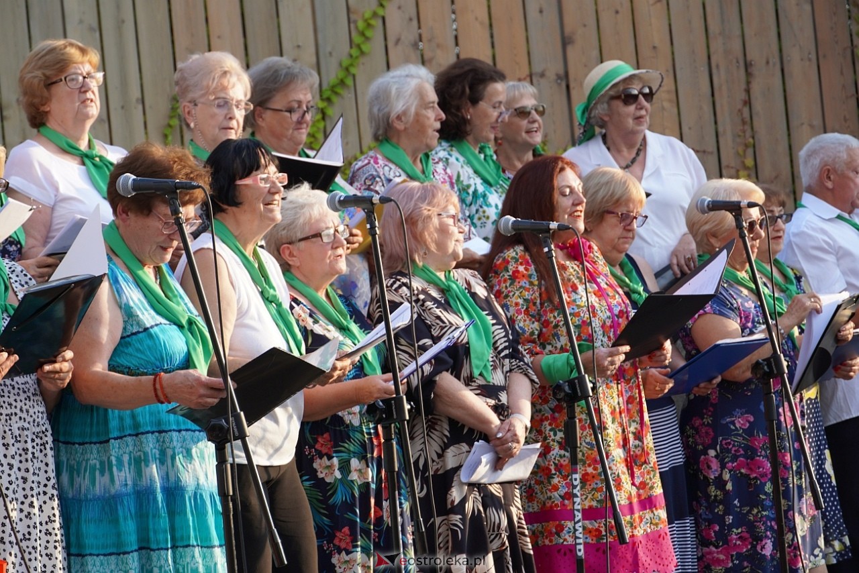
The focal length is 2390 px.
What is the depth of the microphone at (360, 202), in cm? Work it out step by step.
Edges: (327, 197), (394, 203)
True span across the line of sight ≈ 20.8 cm
Apparent span = √((394 - 327)² + (203 - 197)²) = 67 px
Depth = focal length · true span / apparent span = 2390 · 20.8 / 67 = 742.0 cm
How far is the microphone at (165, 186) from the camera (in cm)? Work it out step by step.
Edges: (117, 179), (206, 190)
True span across the line of sight ≈ 23.3 cm
Apparent span = √((206 - 117)² + (190 - 179)²) = 90 px
Depth = focal length · true span / apparent span = 2390 · 23.3 / 90 = 618.7 cm
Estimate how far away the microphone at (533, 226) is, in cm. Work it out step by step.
Edges: (499, 219), (570, 229)
True span across the line of sight ≈ 24.0 cm
Apparent span = √((570 - 499)² + (229 - 219)²) = 72 px
Depth = focal length · true span / apparent span = 2390 · 24.0 / 72 = 796.7 cm
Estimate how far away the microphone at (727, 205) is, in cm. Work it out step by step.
Edges: (697, 200), (761, 206)
True span across the line of sight ≈ 23.1 cm
Apparent span = √((761 - 697)² + (206 - 200)²) = 64 px
Depth = focal length · true span / apparent span = 2390 · 23.1 / 64 = 862.6 cm
